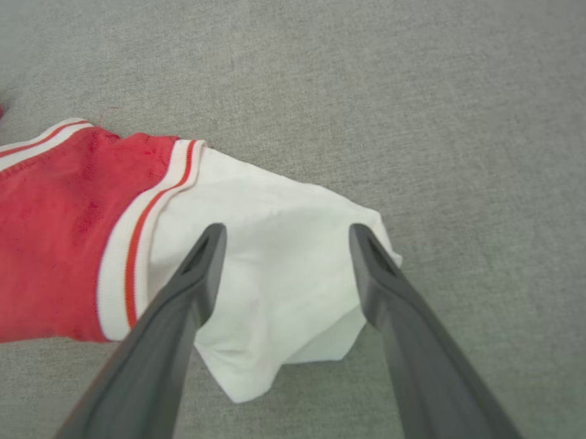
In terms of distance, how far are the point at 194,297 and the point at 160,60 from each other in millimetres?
190

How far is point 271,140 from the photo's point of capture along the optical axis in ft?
0.571

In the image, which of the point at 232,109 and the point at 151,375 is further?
the point at 232,109

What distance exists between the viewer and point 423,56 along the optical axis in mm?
178

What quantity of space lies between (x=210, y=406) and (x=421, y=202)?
143 mm

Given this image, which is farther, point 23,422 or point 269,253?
point 23,422

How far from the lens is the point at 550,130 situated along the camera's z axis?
0.504 feet

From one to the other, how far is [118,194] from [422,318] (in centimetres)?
14.0

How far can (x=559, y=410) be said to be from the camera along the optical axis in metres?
0.123

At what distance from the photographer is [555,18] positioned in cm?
17.4

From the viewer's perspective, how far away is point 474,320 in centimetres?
13.9

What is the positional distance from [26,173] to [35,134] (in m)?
0.078

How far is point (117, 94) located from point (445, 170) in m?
0.207

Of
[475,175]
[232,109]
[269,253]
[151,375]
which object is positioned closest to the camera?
[151,375]

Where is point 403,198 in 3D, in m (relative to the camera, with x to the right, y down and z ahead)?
(0.055, -0.011, 0.157)

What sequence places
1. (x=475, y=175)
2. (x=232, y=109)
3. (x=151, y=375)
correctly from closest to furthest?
(x=151, y=375), (x=475, y=175), (x=232, y=109)

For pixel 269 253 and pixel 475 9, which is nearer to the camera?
pixel 269 253

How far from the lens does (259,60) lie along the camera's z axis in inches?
7.55

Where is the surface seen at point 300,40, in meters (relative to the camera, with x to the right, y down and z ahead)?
(0.005, -0.114, 0.193)

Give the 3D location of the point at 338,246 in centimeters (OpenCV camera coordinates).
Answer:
(1.9, 1.1, 13.0)

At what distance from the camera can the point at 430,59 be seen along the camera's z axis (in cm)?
17.6

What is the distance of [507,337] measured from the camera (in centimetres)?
13.4

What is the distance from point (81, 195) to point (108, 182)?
14 mm
